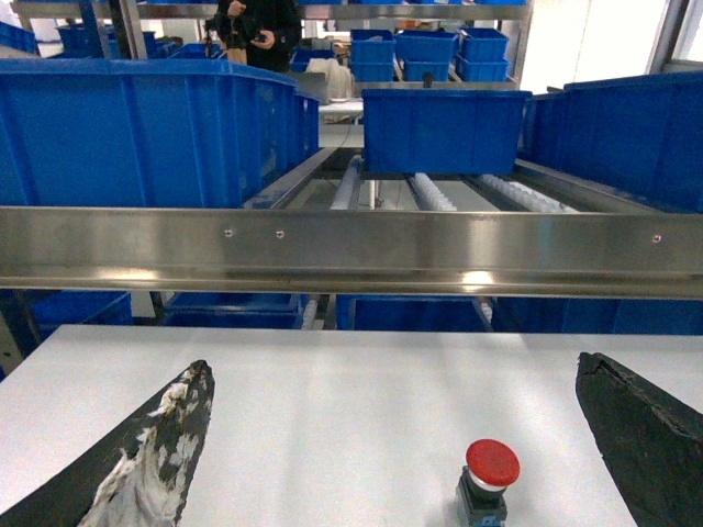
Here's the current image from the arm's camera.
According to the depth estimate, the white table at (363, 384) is 49.4 centimeters from the camera.
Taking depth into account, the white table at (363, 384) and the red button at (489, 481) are 20.6 centimeters apart.
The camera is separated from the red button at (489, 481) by 30.8 centimeters.
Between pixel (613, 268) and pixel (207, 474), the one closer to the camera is pixel (207, 474).
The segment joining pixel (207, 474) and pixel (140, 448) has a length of 36.4 centimeters.
